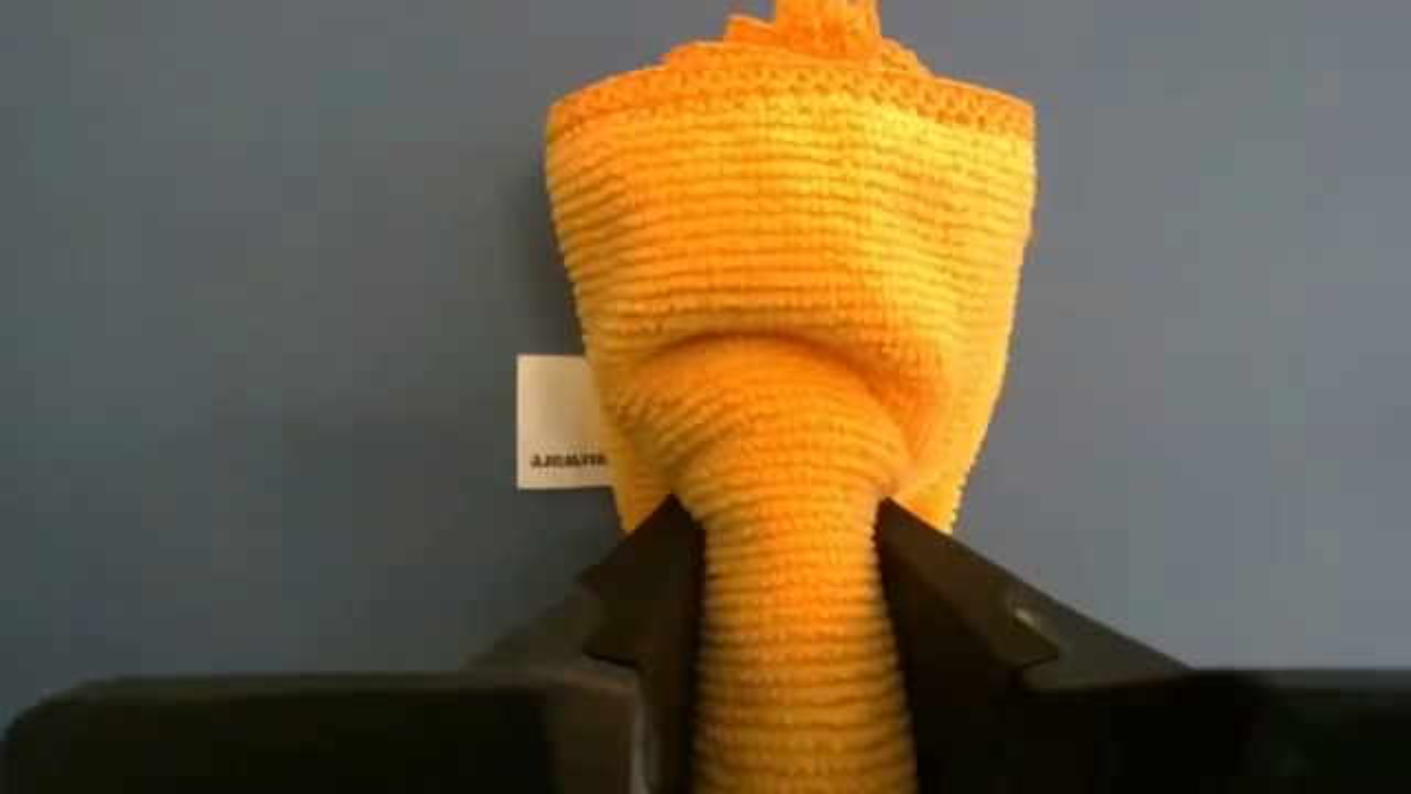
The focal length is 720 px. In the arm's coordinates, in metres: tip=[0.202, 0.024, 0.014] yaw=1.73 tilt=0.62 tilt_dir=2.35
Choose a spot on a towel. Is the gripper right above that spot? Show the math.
Towel: at (788, 378)
Going straight down, the gripper lands at: (760, 525)
Offset right in the image ≈ -0.013 m (measured in the arm's xy plane; from this camera angle, the point appears right of the landing spot)
Offset up in the image ≈ 0.022 m
Image right, in the arm's axes = (cos(yaw), sin(yaw)) = (cos(1.73), sin(1.73)) = (-0.159, 0.987)
Image up, in the arm's axes = (-sin(yaw), cos(yaw)) = (-0.987, -0.159)
Move = offset right × image right + offset up × image up = -0.013 × (-0.159, 0.987) + 0.022 × (-0.987, -0.159) = (-0.020, -0.016) m
Goal = tip + move = (0.202, 0.024) + (-0.020, -0.016) = (0.182, 0.008) m
Length of the move = √((-0.020)² + (-0.016)²) = 0.026 m
Lined up (within 0.02 m)? 0.026 ≥ 0.02, so no
